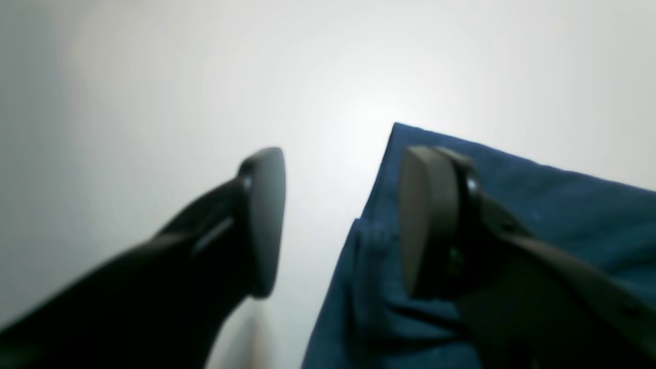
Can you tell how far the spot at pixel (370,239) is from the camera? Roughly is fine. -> 7 inches
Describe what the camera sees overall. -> A piece of dark blue fabric lies on a plain, pale surface, filling much of the lower right. Two dark, blurry gripper fingers reach in from the bottom, the right one in front of the fabric and the left one over the bare surface.
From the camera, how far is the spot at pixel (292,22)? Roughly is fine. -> 10 inches
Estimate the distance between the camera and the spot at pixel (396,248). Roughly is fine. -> 7 inches
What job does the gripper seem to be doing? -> Handling cloth, possibly folding it
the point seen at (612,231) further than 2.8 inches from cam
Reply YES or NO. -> YES
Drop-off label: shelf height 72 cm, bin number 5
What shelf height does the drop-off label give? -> The label gives a shelf height of 72 cm.
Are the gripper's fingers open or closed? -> Open
